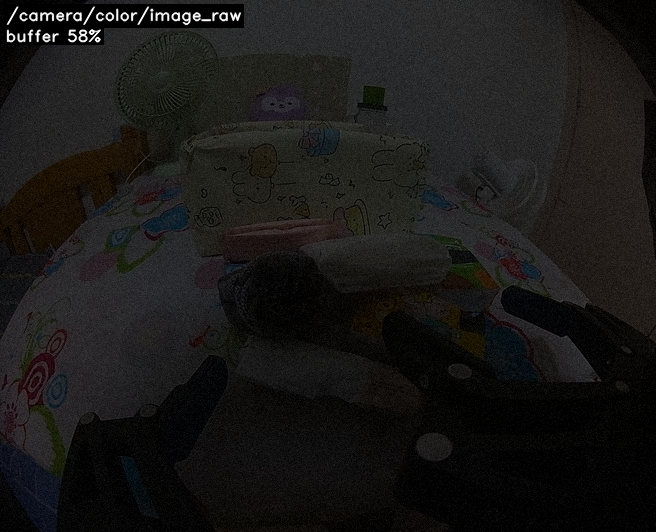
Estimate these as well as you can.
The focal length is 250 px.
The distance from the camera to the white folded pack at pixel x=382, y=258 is 0.124m.
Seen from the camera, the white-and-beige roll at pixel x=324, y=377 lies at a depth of 0.099m.
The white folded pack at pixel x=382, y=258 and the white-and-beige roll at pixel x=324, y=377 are 0.064m apart.
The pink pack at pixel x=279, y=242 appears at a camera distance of 0.178m.
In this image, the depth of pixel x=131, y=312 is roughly 0.141m.
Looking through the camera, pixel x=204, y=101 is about 0.342m away.
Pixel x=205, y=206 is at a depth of 0.160m.
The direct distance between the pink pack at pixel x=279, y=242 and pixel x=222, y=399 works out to 0.114m.
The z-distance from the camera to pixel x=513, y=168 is 0.615m.
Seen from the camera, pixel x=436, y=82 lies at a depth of 0.535m.
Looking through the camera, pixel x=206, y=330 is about 0.139m away.
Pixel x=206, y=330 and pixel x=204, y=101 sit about 0.466m from each other.
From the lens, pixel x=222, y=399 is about 0.107m away.
